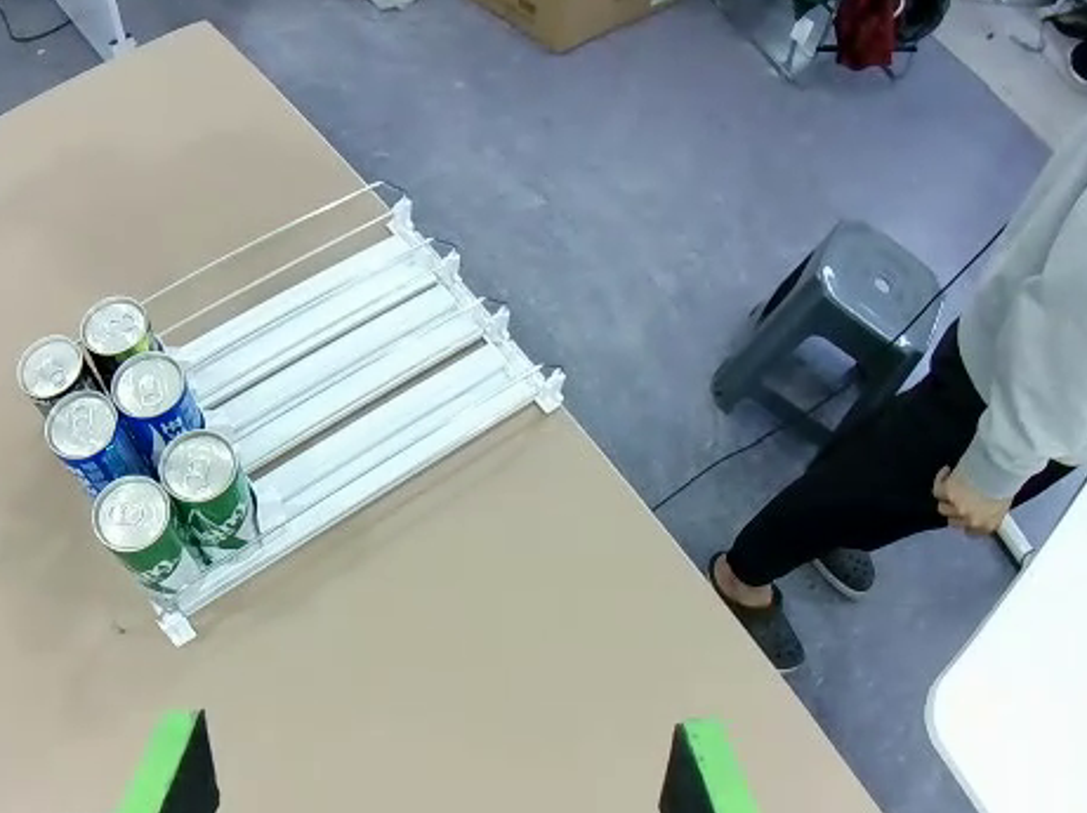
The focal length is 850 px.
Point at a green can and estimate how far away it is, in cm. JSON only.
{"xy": [203, 477], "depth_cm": 53.4}
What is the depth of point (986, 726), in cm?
64.4
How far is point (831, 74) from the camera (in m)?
2.227
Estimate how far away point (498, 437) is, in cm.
71.2
